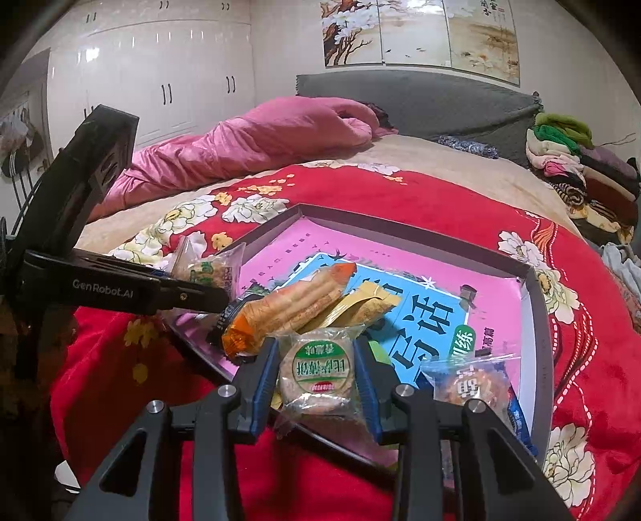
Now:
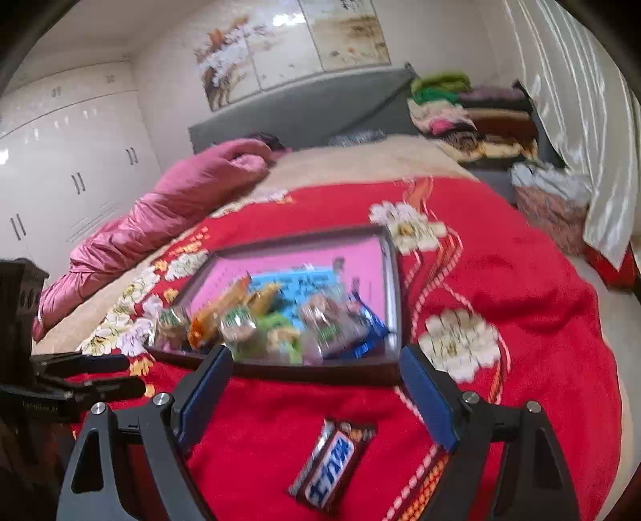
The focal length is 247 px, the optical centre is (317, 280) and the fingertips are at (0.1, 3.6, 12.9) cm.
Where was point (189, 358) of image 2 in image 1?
[210, 368]
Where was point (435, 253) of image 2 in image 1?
[572, 331]
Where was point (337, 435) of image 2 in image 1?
out of view
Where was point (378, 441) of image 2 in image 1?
out of view
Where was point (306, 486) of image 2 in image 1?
out of view
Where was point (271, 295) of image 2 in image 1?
[379, 312]
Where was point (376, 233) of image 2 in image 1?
[519, 274]
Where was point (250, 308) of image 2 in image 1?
[346, 324]
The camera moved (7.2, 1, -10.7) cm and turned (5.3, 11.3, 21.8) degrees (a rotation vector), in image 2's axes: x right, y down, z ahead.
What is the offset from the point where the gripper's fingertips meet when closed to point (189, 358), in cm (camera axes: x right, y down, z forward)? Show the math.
Match in image 1: (210, 368)
Lens distortion: large, but it mostly cancels out here
Corrected for the turn = (210, 368) rotated by (-5.3, -11.3, -21.8) degrees = (194, 454)
Shift in y = 454 - 358 = 96 px
Pixels from centre = 454 - 280 = 174 px
Depth = (focal length * move down - pixels from centre * move ahead) / shift = (247 * 1 - 174 * (-10.7)) / 96 = (247 - (-1861.8)) / 96 = 2108.8 / 96 = 22.0 cm
Right of the camera ~ -13.2 cm
Down from the camera ~ 8.0 cm
Offset = (right, down, depth) - fingertips = (-13.2, 8.0, 22.0) - (0.1, 3.6, 12.9) = (-13.3, 4.4, 9.1) cm
Between the fingers? no
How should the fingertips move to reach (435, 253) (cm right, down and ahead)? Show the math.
Match in image 1: (572, 331)
Lens distortion: too large to triangulate
Estimated depth ~ 29.0 cm
Right of the camera ~ 15.1 cm
Down from the camera ~ -3.5 cm
Offset = (right, down, depth) - fingertips = (15.1, -3.5, 29.0) - (0.1, 3.6, 12.9) = (15.0, -7.1, 16.1) cm
Between the fingers? no
